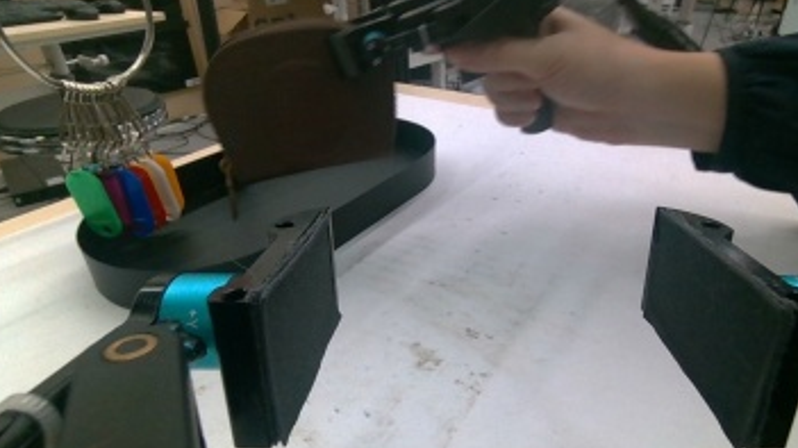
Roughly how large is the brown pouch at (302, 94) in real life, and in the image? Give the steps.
True span ≈ 11.0 cm
Edge pixels: (207, 114), (392, 77)
Apparent span = √((392 - 207)² + (114 - 77)²) = 189 px
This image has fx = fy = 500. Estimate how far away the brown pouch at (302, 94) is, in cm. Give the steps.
Distance from the camera = focal length × true span / apparent span = 500 × 11.0 / 189 = 29.1 cm
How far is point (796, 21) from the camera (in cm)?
287.5
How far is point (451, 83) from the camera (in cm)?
289.4
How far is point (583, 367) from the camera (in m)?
0.251
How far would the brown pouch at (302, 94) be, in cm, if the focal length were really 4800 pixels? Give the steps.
Distance from the camera = focal length × true span / apparent span = 4800 × 11.0 / 189 = 279.4 cm
